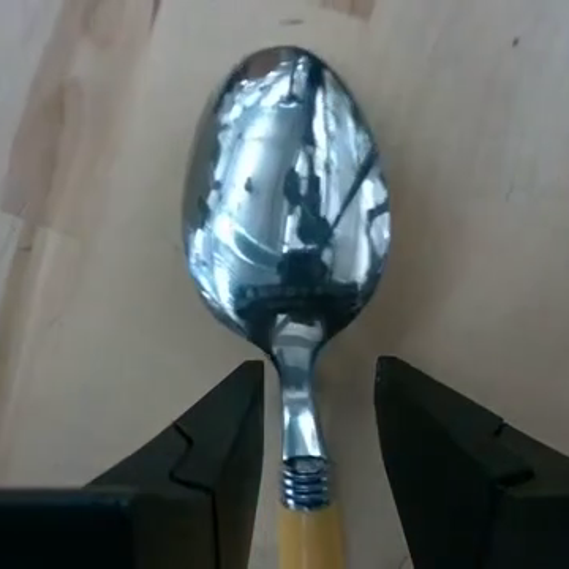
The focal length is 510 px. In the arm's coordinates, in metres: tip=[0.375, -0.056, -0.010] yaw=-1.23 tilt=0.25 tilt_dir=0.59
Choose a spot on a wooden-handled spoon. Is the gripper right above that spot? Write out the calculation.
Wooden-handled spoon: at (290, 301)
Going straight down, the gripper lands at: (322, 378)
Offset right in the image ≈ -0.006 m
Offset up in the image ≈ 0.018 m
Image right, in the arm's axes = (cos(yaw), sin(yaw)) = (cos(-1.23), sin(-1.23)) = (0.334, -0.942)
Image up, in the arm's axes = (-sin(yaw), cos(yaw)) = (0.942, 0.334)
Move = offset right × image right + offset up × image up = -0.006 × (0.334, -0.942) + 0.018 × (0.942, 0.334) = (0.015, 0.012) m
Goal = tip + move = (0.375, -0.056) + (0.015, 0.012) = (0.390, -0.044) m
Length of the move = √(0.015² + 0.012²) = 0.019 m
Lined up (within 0.02 m)? 0.019 < 0.02, so yes
